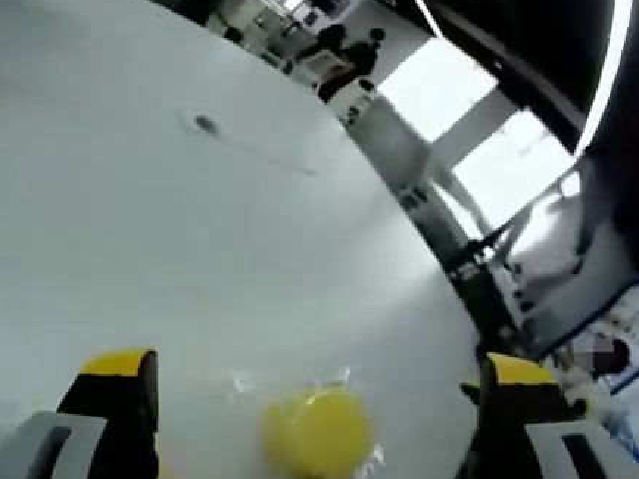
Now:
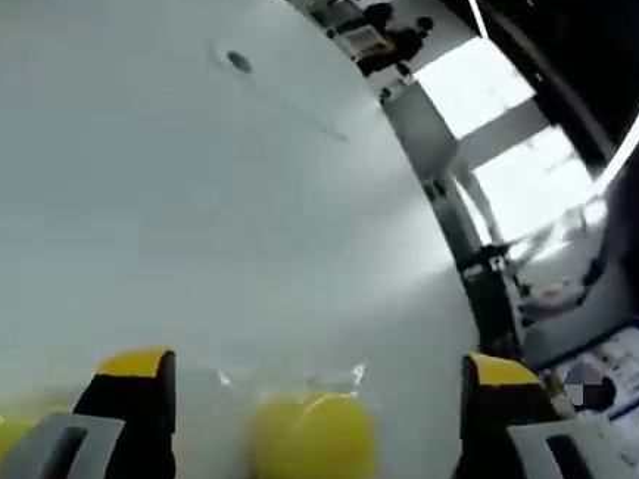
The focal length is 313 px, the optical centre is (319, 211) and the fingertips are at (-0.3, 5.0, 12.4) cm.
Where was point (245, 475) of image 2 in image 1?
[263, 466]
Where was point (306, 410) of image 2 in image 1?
[305, 404]
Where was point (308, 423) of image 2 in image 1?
[308, 415]
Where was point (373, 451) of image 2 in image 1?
[372, 434]
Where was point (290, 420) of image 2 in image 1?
[291, 414]
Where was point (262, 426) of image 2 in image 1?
[268, 421]
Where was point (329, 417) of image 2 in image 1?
[326, 409]
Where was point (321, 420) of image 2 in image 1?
[320, 412]
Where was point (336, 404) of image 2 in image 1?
[332, 397]
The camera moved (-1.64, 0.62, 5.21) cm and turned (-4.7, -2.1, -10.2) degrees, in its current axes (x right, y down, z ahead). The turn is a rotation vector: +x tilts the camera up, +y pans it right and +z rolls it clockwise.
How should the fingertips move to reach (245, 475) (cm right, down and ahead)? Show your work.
Match in image 1: (263, 466)
Lens distortion: too large to triangulate
Depth ~ 13.0 cm
Right of the camera ~ -4.3 cm
Down from the camera ~ 15.4 cm
From the fingertips = (right, down, depth) - fingertips = (-4.3, 15.4, 13.0) - (-0.3, 5.0, 12.4) = (-4.0, 10.4, 0.6) cm
Is that point where the fingertips would close? no
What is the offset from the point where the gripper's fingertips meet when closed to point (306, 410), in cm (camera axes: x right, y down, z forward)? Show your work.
Match in image 1: (305, 404)
Lens distortion: large, but it mostly cancels out here
Without the rotation = (305, 404) rotated by (4.7, 2.1, 10.2) degrees = (287, 366)
Shift in y = 366 - 410 = -44 px
Pixels from centre = 366 - 211 = 155 px
Depth = (focal length * move down - pixels from centre * move ahead) / shift = (313 * 0.62 - 155 * 5.21) / (-44) = (194.06 - 807.55) / (-44) = -613.49 / (-44) = 13.9 cm
Right of the camera ~ -0.7 cm
Down from the camera ~ 10.3 cm
From the fingertips = (right, down, depth) - fingertips = (-0.7, 10.3, 13.9) - (-0.3, 5.0, 12.4) = (-0.4, 5.3, 1.5) cm
Is that point where the fingertips would close? no
